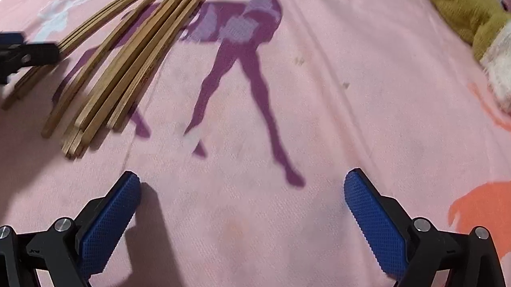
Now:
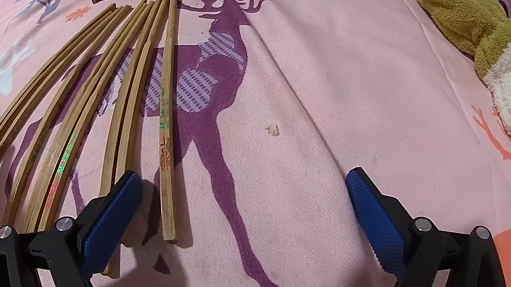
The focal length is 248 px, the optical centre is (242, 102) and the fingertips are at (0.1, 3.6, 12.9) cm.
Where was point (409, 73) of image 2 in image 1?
[411, 42]
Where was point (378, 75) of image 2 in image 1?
[384, 38]
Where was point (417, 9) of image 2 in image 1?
[426, 2]
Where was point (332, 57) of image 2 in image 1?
[347, 21]
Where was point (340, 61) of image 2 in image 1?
[354, 24]
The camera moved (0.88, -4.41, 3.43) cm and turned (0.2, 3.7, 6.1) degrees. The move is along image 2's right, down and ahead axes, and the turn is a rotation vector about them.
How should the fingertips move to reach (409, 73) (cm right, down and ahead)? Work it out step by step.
In image 1: (411, 42)
Lens distortion: too large to triangulate
Depth ~ 14.4 cm
Right of the camera ~ 11.6 cm
Down from the camera ~ -2.0 cm
From the fingertips = (right, down, depth) - fingertips = (11.6, -2.0, 14.4) - (0.1, 3.6, 12.9) = (11.5, -5.6, 1.5) cm
Between the fingers? no
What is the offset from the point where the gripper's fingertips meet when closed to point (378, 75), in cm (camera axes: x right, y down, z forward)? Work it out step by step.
In image 1: (384, 38)
Lens distortion: too large to triangulate
Depth ~ 14.2 cm
Right of the camera ~ 8.7 cm
Down from the camera ~ -1.7 cm
From the fingertips = (right, down, depth) - fingertips = (8.7, -1.7, 14.2) - (0.1, 3.6, 12.9) = (8.6, -5.3, 1.3) cm
Between the fingers? no
